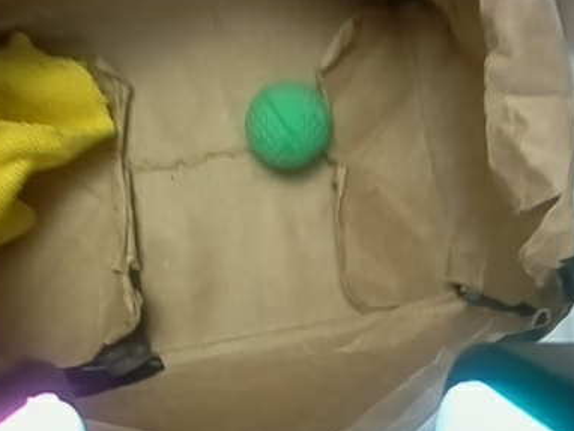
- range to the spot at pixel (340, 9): 0.273 metres
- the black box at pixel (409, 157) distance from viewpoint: not visible
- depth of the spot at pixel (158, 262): 0.254 metres
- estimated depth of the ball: 0.245 metres
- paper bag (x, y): (508, 60)
